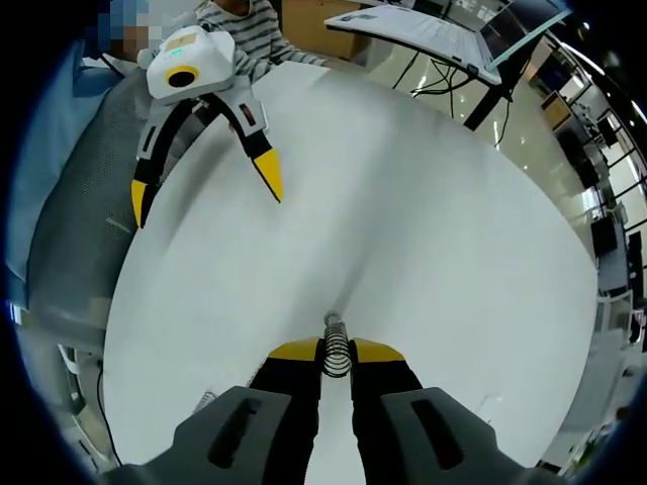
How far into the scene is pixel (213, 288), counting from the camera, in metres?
roughly 0.209 metres
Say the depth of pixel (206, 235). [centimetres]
roughly 22.2 centimetres
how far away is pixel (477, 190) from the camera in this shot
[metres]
roughly 0.274 metres
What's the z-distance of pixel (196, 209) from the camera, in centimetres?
roughly 22.9 centimetres
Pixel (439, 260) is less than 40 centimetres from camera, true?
yes
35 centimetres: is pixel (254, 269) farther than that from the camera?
no
